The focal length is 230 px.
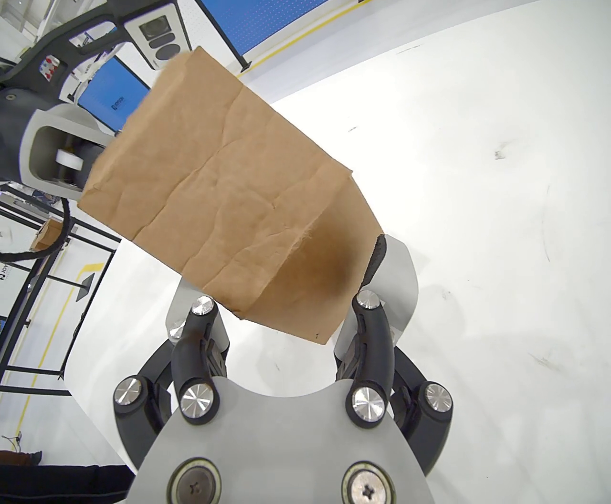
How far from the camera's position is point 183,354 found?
6.9cm

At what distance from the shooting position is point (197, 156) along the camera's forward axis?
87mm

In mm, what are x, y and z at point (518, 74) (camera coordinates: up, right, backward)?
(177, 229, -211)

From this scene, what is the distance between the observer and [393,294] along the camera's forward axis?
8.6cm

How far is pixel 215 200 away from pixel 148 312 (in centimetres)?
35.6

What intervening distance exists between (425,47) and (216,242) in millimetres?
393

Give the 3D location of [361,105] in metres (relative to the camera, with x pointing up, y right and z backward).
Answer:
(0.188, 0.084, -0.303)

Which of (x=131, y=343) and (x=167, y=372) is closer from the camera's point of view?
(x=167, y=372)

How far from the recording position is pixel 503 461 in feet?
0.384

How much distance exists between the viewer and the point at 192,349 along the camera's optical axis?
0.070m

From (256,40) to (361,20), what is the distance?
1206 mm

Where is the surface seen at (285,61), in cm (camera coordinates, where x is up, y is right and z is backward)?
(174.5, -12.9, -211.1)

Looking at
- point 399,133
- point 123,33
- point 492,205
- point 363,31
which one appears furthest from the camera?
point 363,31

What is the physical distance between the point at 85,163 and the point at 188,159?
70 mm

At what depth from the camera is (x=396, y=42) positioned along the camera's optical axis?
4.648 ft

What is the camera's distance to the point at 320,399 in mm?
61

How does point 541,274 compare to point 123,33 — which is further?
point 541,274

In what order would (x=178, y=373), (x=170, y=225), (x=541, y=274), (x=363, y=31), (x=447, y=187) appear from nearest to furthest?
1. (x=178, y=373)
2. (x=170, y=225)
3. (x=541, y=274)
4. (x=447, y=187)
5. (x=363, y=31)

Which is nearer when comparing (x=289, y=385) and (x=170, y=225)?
(x=170, y=225)

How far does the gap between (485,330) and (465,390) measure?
42 millimetres

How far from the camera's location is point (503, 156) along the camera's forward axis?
0.189 meters

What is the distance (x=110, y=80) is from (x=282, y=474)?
4.052m

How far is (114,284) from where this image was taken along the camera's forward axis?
454 millimetres
